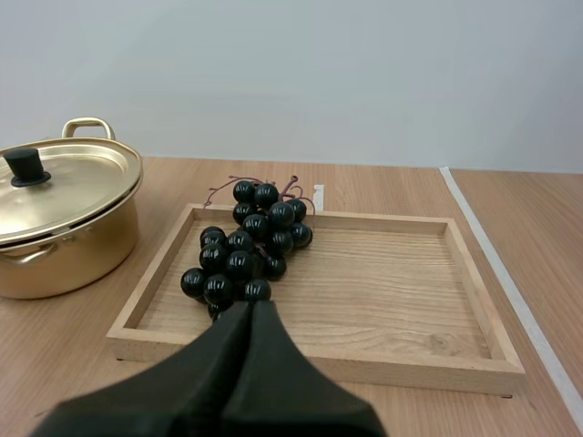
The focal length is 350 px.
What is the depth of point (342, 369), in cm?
22.0
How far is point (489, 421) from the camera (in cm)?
20.6
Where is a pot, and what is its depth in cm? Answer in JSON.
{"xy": [65, 224], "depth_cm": 24.0}
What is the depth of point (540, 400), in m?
0.216
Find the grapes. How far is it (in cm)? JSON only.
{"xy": [245, 247], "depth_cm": 25.3}
